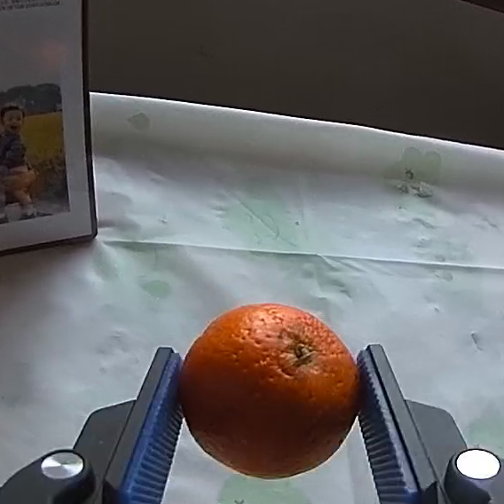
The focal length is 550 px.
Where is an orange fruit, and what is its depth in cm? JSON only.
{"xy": [267, 379], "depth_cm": 10.4}
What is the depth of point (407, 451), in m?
0.084
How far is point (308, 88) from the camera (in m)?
0.673
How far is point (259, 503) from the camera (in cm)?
20.8
